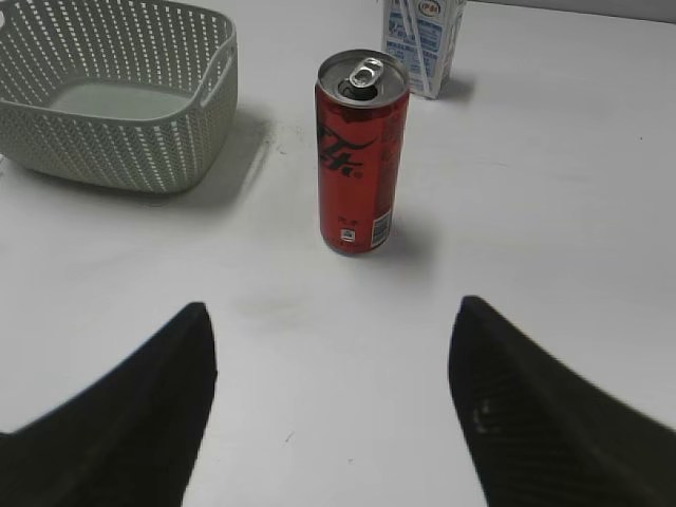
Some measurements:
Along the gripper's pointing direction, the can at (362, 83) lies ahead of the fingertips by 7.9 inches.
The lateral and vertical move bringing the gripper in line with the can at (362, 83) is 0.8 inches to the right and 1.2 inches up.
